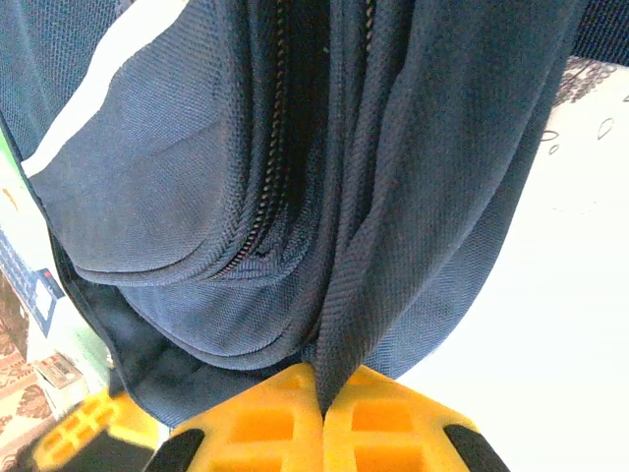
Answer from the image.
camera depth of the zipper track seen at column 274, row 147 (centimeters): 9.1
the surface at column 74, row 239 depth (centimeters): 16.6
nearer the camera, the surface at column 484, row 146 or the surface at column 200, row 225: surface at column 484, row 146
true distance the surface at column 200, row 225 to the zipper track seen at column 274, row 147 (centimeters): 3.1
the surface at column 258, row 186 camera depth (centimeters): 9.2
the surface at column 281, row 129 camera depth (centimeters): 9.1
viewer distance to the surface at column 434, row 427 (centimeters): 6.2
